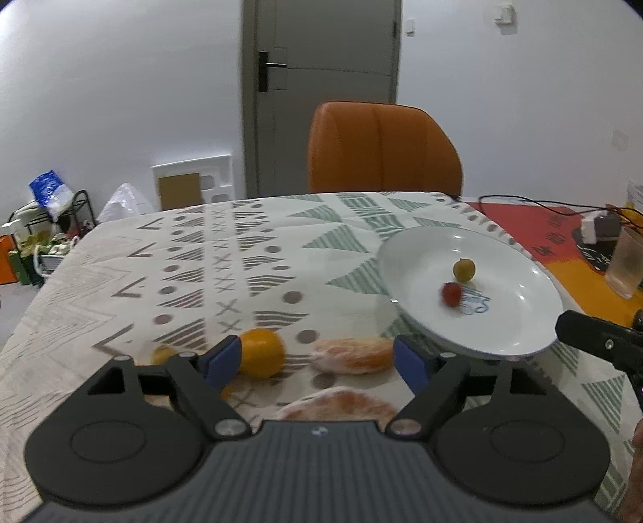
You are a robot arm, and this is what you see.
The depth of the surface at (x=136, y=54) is 103.9 centimetres.
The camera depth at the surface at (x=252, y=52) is 122.3 centimetres.
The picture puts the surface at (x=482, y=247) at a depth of 32.8 centimetres.
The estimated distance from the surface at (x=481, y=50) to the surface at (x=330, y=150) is 86.8 centimetres.
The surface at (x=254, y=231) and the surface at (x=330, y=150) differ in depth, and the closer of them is the surface at (x=254, y=231).
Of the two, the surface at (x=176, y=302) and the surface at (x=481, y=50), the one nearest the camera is the surface at (x=176, y=302).
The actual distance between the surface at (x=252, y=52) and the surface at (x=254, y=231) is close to 137.5 centimetres.
